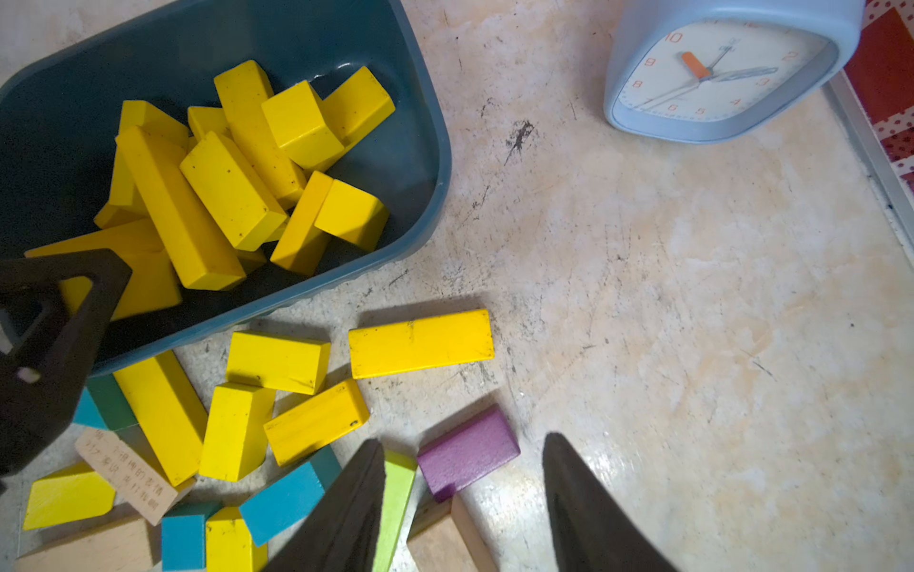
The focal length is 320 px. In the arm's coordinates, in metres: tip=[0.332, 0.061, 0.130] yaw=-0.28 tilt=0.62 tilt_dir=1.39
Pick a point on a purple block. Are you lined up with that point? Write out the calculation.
Purple block: at (470, 460)
Spot straight below the gripper: (474, 393)
Error right in the picture ≈ -0.002 m
Error up in the picture ≈ -0.035 m
Picture right, in the arm's axes = (cos(yaw), sin(yaw)) = (cos(-0.28), sin(-0.28)) = (0.961, -0.276)
Picture up, in the arm's axes = (-sin(yaw), cos(yaw)) = (0.276, 0.961)
Move = error right * picture right + error up * picture up = -0.002 * (0.961, -0.276) + (-0.035) * (0.276, 0.961) = (-0.012, -0.033) m
Goal = tip + move = (0.332, 0.061) + (-0.012, -0.033) = (0.320, 0.028) m
Distance to move = sqrt((-0.012)^2 + (-0.033)^2) = 0.035 m
Lined up (within 0.02 m)? 0.035 >= 0.02, so no
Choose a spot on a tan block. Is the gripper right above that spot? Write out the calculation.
Tan block: at (126, 476)
Spot straight below the gripper: (474, 393)
Error right in the picture ≈ -0.223 m
Error up in the picture ≈ -0.051 m
Picture right, in the arm's axes = (cos(yaw), sin(yaw)) = (cos(-0.28), sin(-0.28)) = (0.961, -0.276)
Picture up, in the arm's axes = (-sin(yaw), cos(yaw)) = (0.276, 0.961)
Move = error right * picture right + error up * picture up = -0.223 * (0.961, -0.276) + (-0.051) * (0.276, 0.961) = (-0.228, 0.013) m
Goal = tip + move = (0.332, 0.061) + (-0.228, 0.013) = (0.104, 0.074) m
Distance to move = sqrt((-0.228)^2 + 0.013^2) = 0.228 m
Lined up (within 0.02 m)? 0.228 >= 0.02, so no
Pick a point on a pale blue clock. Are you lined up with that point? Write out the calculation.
Pale blue clock: at (721, 74)
Spot straight below the gripper: (474, 393)
Error right in the picture ≈ 0.132 m
Error up in the picture ≈ 0.163 m
Picture right, in the arm's axes = (cos(yaw), sin(yaw)) = (cos(-0.28), sin(-0.28)) = (0.961, -0.276)
Picture up, in the arm's axes = (-sin(yaw), cos(yaw)) = (0.276, 0.961)
Move = error right * picture right + error up * picture up = 0.132 * (0.961, -0.276) + 0.163 * (0.276, 0.961) = (0.172, 0.120) m
Goal = tip + move = (0.332, 0.061) + (0.172, 0.120) = (0.504, 0.181) m
Distance to move = sqrt(0.172^2 + 0.120^2) = 0.210 m
Lined up (within 0.02 m)? 0.210 >= 0.02, so no
